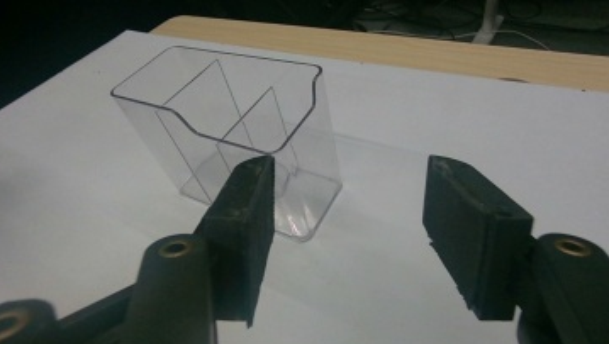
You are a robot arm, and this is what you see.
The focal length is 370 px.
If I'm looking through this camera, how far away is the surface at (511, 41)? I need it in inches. 57.4 inches
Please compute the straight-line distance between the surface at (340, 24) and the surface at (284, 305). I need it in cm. 171.0 centimeters
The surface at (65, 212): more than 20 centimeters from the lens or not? Yes
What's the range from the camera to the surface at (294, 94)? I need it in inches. 9.1 inches
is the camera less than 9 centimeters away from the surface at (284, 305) No
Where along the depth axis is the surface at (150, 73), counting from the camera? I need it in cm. 25.1 centimeters
